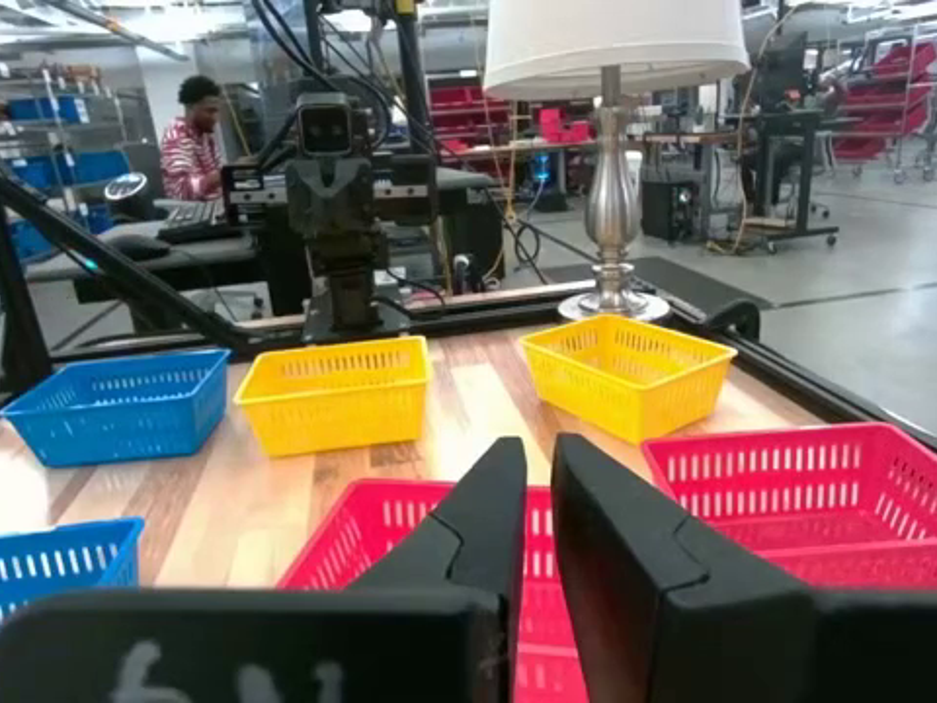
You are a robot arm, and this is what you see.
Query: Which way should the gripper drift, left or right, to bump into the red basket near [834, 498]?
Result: right
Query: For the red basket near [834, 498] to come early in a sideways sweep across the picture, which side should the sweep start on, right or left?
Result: right
